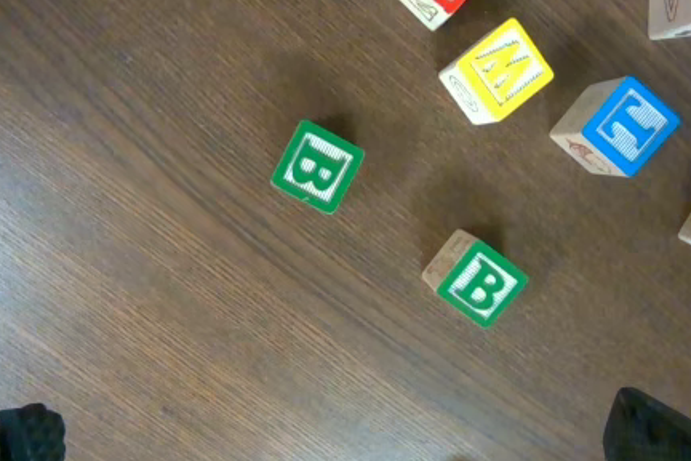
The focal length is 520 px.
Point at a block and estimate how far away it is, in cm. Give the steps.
Position in the image: (618, 124)
Edge pixels: (579, 96), (649, 158)
Apparent size = √((649 − 579)² + (158 − 96)²) = 94 px
Real size ≈ 4.0 cm
Depth = focal length × real size ÷ apparent size = 520 × 4.0 ÷ 94 = 22.1 cm
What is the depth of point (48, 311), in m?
0.259
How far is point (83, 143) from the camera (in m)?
0.244
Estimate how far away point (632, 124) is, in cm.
21.3
